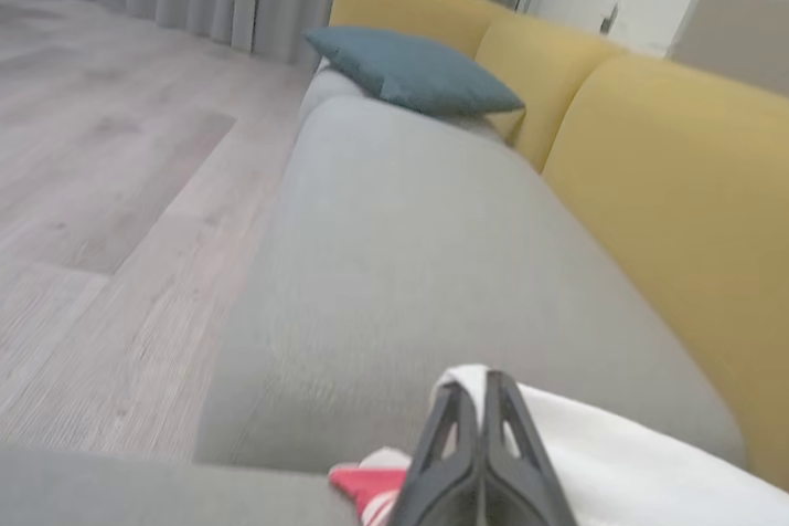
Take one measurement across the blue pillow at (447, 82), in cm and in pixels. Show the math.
Physical size ~ 63.6 cm
Opposite edges: (308, 40), (523, 106)
Size in pixels = sqrt((523 - 308)**2 + (106 - 40)**2) = 225 px
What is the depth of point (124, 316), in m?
0.907
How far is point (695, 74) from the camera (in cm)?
105.1
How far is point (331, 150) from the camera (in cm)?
88.1
